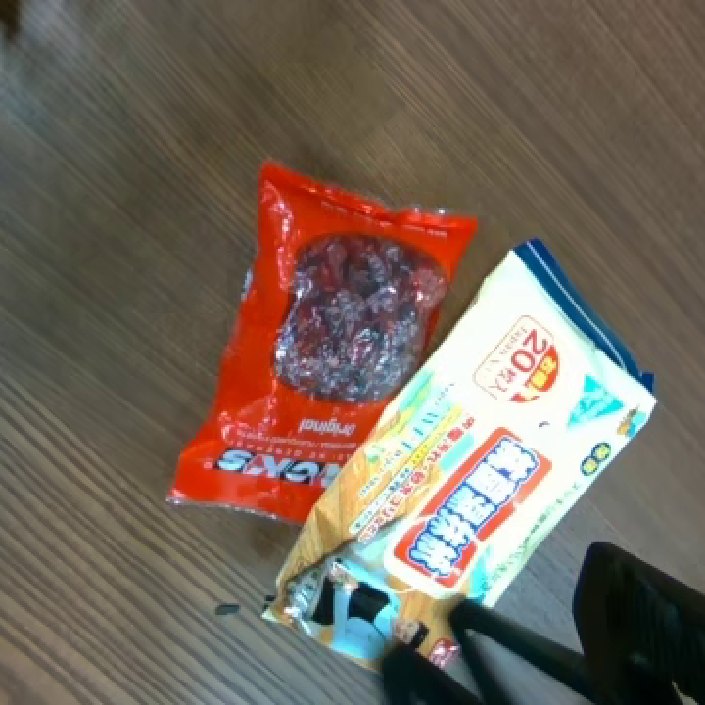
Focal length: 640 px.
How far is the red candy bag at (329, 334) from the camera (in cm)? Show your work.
Physical span ~ 15.5 cm
Edges: (278, 515), (368, 200)
Span in pixels = sqrt((368 - 278)**2 + (515 - 200)**2) = 328 px
Depth = focal length * physical span / span in pixels = 640 * 15.5 / 328 = 30.2 cm
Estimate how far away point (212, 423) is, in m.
0.292
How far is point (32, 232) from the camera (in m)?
0.282
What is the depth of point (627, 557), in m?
0.085
